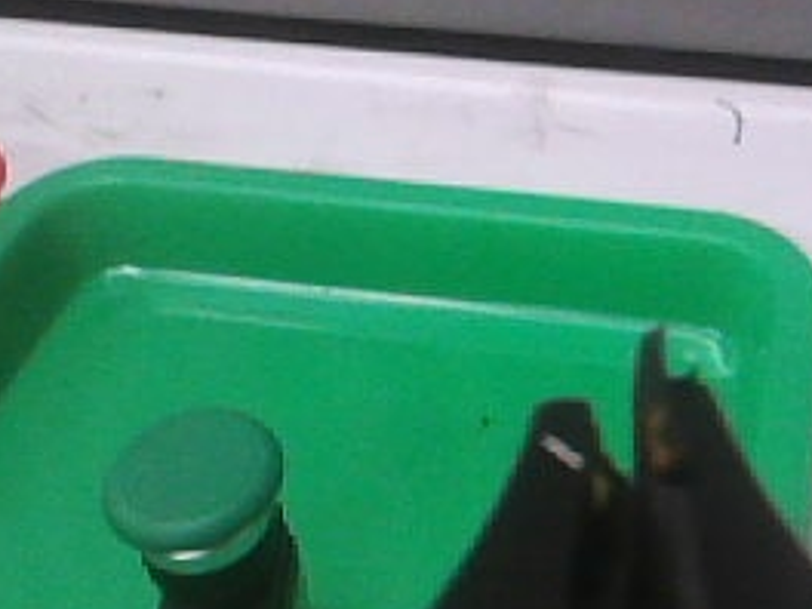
Does a 2 centimeters opening suffice to grasp the green button across its width?
(A) No
(B) Yes
-> A
How far back from the lens is the green button?
(A) 17 centimeters
(B) 62 centimeters
(C) 32 centimeters
(D) 119 centimeters
-> C
